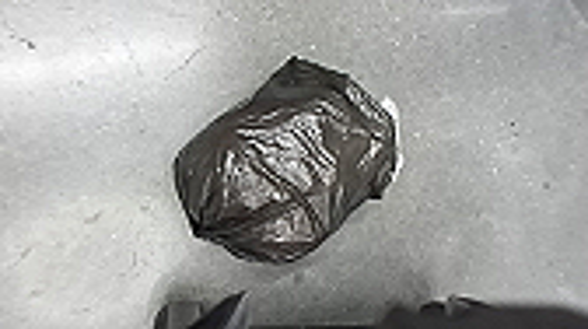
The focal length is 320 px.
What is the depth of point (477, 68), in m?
0.903
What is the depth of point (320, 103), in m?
0.452
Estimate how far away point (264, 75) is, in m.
0.660
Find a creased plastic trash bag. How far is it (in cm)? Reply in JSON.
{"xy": [271, 166], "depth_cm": 42.4}
